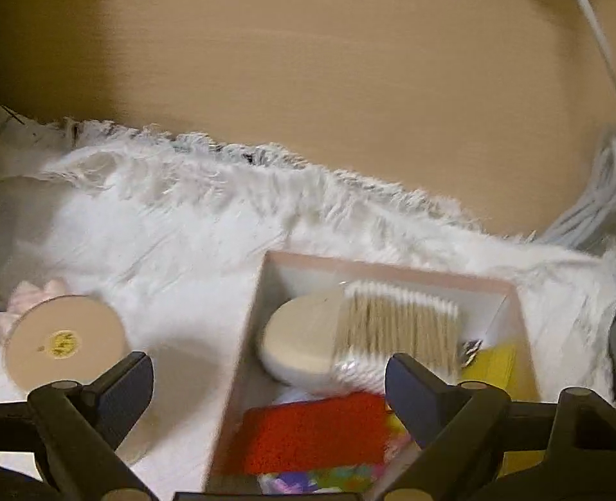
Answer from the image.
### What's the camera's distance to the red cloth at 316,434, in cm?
~27.1 cm.

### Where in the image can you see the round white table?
Not in view.

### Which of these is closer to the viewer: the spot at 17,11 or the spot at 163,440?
The spot at 163,440.

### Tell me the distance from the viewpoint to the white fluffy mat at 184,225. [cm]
~39.0 cm.

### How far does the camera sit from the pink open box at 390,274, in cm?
~34.5 cm.

